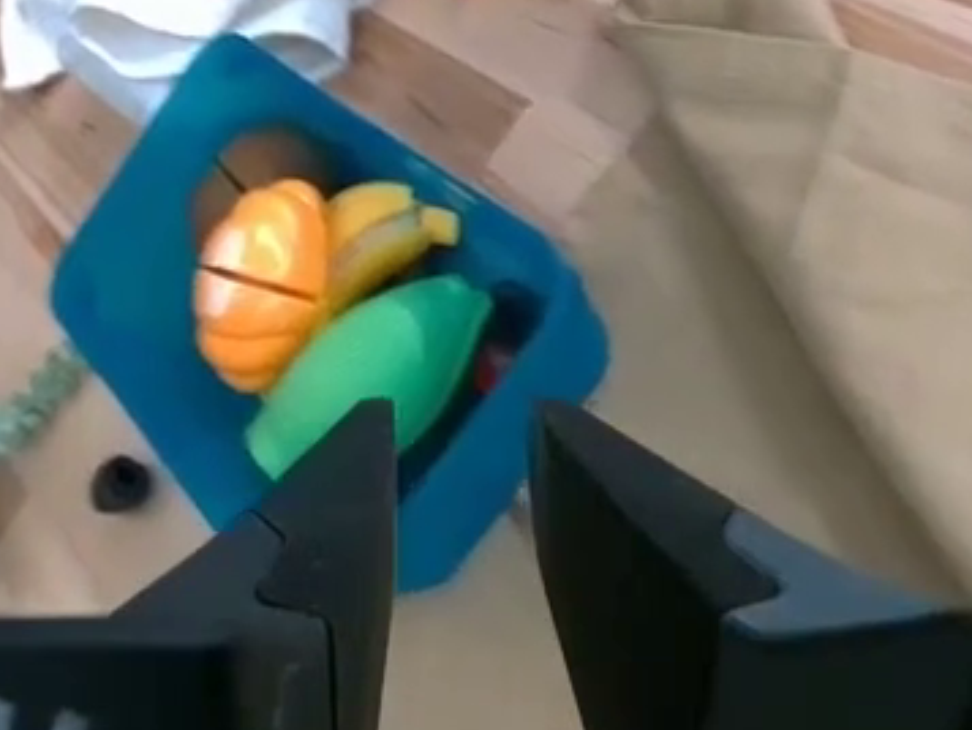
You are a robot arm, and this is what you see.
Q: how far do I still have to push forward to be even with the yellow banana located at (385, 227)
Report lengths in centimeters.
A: 19.7
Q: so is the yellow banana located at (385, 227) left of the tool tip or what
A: Yep
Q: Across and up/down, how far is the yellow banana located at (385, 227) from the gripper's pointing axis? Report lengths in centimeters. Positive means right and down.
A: [-1.2, 3.4]
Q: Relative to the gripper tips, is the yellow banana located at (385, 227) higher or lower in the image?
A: Higher
